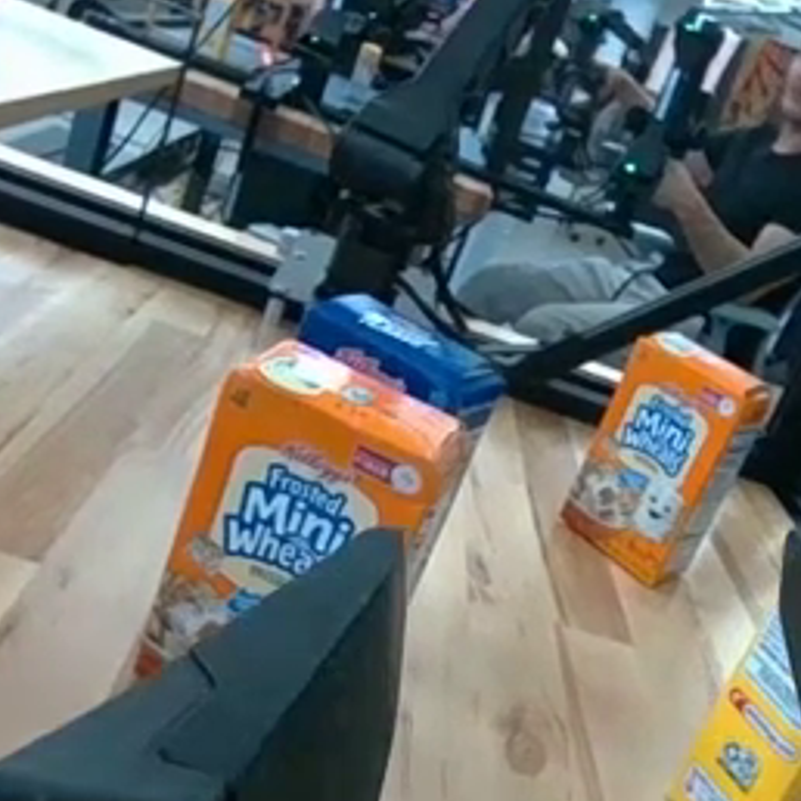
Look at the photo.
Prompt: Could you tell me how far apart the orange box at pixel [690, 405] and the yellow cereal box at pixel [746, 796] really are? (Unit: centimeters)
Response: 23 cm

Prompt: Can the hand, opened 14 cm, get around the orange box at pixel [690, 405]? (yes/no)
Response: Yes

Prompt: Which one's nearer, the orange box at pixel [690, 405] or the yellow cereal box at pixel [746, 796]?
Response: The yellow cereal box

Prompt: Tell me the actual length of the orange box at pixel [690, 405]. (Unit: centimeters)
Response: 13 cm

